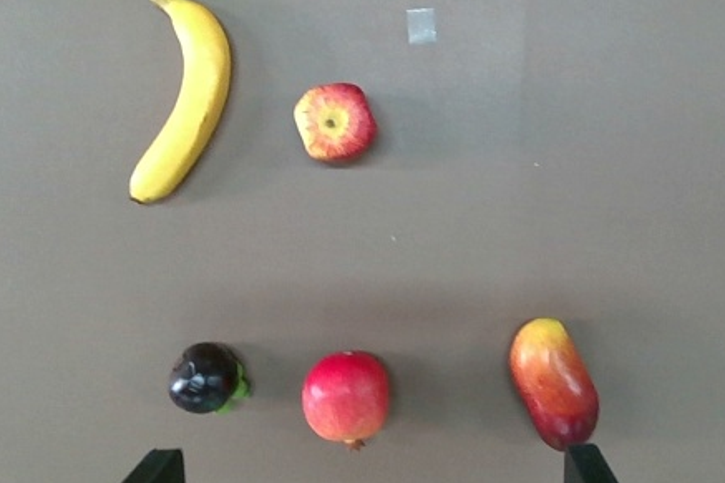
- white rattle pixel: Not in view
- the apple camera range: 52.3 centimeters
